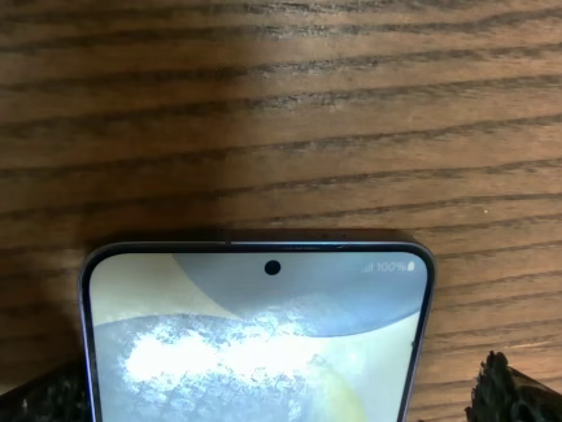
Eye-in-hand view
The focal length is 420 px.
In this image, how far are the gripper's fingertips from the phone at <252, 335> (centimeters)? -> 1.5 cm
